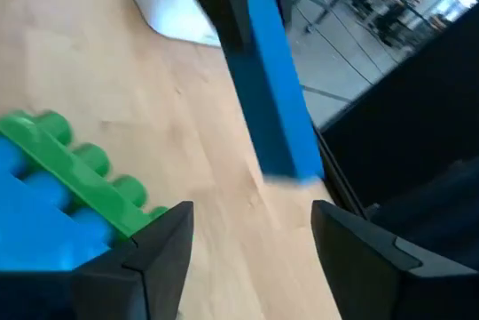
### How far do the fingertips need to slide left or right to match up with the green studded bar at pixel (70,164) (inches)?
left 3.9 in

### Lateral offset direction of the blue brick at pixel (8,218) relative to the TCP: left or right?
left

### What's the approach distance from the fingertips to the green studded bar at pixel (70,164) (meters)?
0.058 m

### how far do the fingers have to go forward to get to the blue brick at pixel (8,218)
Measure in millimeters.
20 mm

